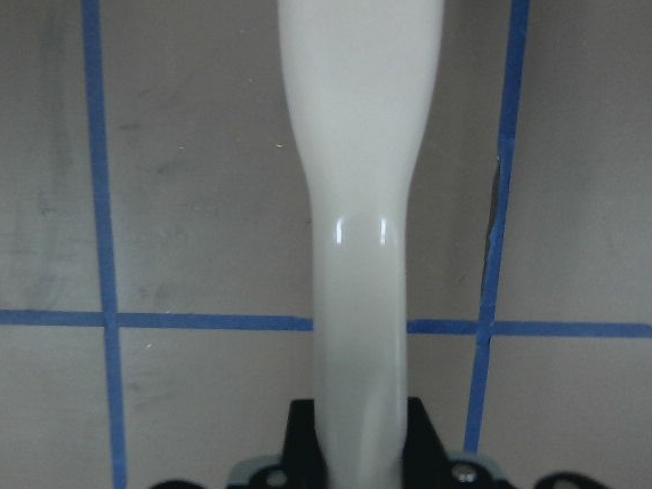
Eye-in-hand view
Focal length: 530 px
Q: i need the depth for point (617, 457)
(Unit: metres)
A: 0.365 m
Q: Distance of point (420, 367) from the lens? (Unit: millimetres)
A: 346 mm
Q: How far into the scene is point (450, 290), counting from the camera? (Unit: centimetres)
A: 33.2 cm
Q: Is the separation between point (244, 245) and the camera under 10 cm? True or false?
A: false
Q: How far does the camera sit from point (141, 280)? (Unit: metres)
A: 0.328 m
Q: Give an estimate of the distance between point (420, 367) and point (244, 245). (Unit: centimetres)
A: 13.9 cm
